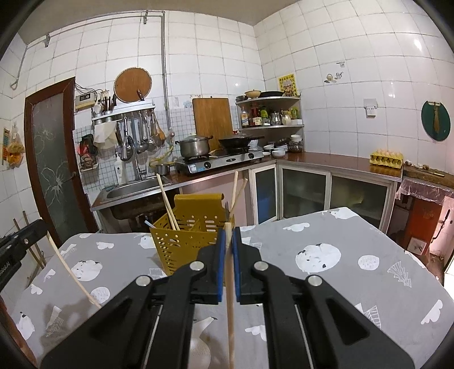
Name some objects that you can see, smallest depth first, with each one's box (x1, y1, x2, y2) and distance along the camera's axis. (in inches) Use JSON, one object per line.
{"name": "yellow plastic basket", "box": [150, 194, 227, 275], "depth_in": 14.2}
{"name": "stainless steel sink", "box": [106, 176, 171, 199], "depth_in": 45.9}
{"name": "round wooden cutting board", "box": [114, 67, 152, 103], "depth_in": 47.6}
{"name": "stainless steel pot", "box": [175, 135, 213, 158], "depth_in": 52.0}
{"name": "silver gas stove", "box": [175, 149, 264, 174], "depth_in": 52.7}
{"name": "metal ladle", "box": [136, 112, 149, 154], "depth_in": 53.1}
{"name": "stainless steel pot", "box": [154, 164, 170, 175], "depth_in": 57.5}
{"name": "black wok", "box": [218, 133, 264, 149], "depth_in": 59.0}
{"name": "glass jar", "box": [281, 111, 292, 125], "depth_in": 68.0}
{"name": "rectangular wooden cutting board", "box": [192, 98, 233, 150], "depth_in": 68.5}
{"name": "glass jar", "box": [288, 141, 304, 153], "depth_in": 72.1}

